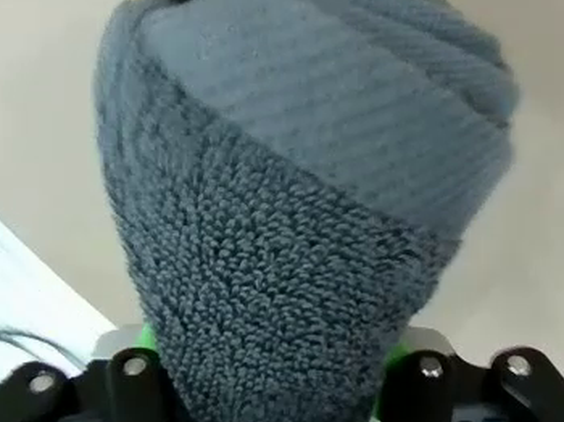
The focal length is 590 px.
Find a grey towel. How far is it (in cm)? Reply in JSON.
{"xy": [305, 113], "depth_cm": 8.5}
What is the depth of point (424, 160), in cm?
8.7
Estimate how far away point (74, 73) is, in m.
0.28
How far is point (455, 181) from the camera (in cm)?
8.9
